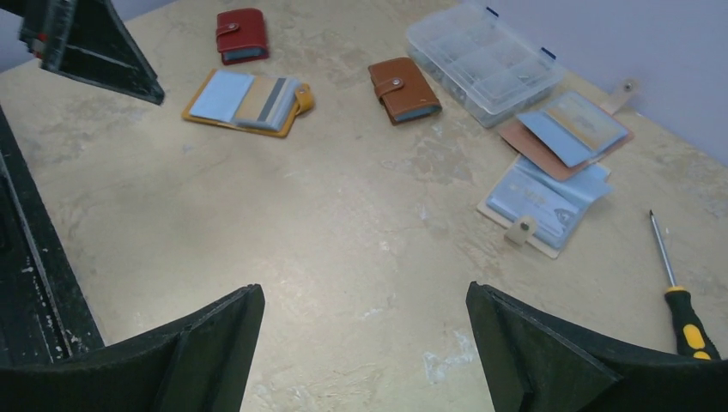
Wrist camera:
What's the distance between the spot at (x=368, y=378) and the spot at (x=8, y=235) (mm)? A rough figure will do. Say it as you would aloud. four hundred fifty-eight millimetres
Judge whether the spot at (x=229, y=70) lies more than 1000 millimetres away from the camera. no
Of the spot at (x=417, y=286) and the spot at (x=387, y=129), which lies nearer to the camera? the spot at (x=417, y=286)
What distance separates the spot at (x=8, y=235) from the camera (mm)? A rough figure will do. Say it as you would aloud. four hundred forty millimetres
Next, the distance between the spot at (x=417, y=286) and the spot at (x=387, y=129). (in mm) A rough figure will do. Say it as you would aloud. two hundred twenty-six millimetres
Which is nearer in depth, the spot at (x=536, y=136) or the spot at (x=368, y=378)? the spot at (x=368, y=378)
